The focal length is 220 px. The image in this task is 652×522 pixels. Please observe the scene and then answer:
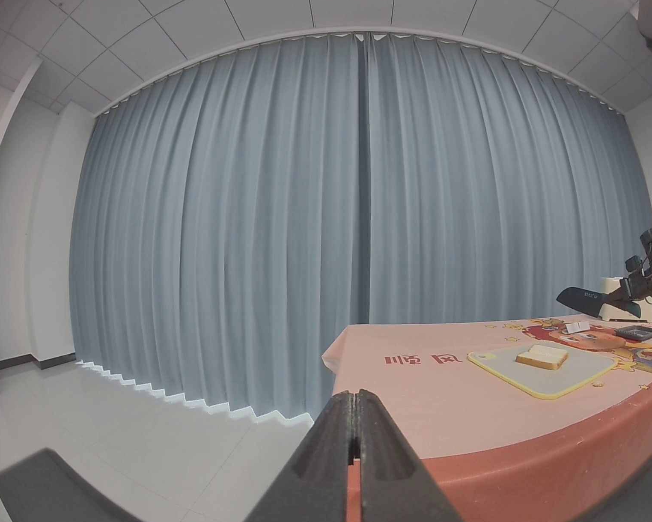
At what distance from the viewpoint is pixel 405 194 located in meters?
1.16

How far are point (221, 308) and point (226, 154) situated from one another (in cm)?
98.0

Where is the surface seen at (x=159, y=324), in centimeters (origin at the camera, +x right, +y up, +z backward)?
(-116.4, -41.0, -131.2)

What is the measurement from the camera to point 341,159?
48.20 inches

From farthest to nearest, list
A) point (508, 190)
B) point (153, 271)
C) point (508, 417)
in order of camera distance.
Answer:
point (153, 271)
point (508, 190)
point (508, 417)

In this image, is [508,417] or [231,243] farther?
[231,243]

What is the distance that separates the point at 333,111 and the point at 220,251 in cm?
110.4

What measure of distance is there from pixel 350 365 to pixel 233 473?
38.85 inches

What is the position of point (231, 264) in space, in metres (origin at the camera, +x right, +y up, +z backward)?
(-0.566, -0.015, -1.293)

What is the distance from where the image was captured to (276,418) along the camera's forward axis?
119.5cm

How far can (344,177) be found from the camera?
1.21 metres

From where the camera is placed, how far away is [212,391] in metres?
1.25

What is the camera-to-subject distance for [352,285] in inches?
45.33

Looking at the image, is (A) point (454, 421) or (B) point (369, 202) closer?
(A) point (454, 421)

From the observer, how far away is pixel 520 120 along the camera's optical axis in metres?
1.07

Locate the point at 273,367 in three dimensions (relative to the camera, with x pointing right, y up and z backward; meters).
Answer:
(-0.329, -0.638, -1.254)

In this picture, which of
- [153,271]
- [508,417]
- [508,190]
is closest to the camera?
[508,417]

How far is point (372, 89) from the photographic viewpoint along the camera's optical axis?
121.9 centimetres

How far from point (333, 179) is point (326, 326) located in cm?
81.6

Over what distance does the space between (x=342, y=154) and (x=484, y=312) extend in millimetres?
1223

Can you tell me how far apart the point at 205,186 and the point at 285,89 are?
0.84 metres

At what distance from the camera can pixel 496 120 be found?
3.630ft

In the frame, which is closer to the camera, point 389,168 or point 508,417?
point 508,417
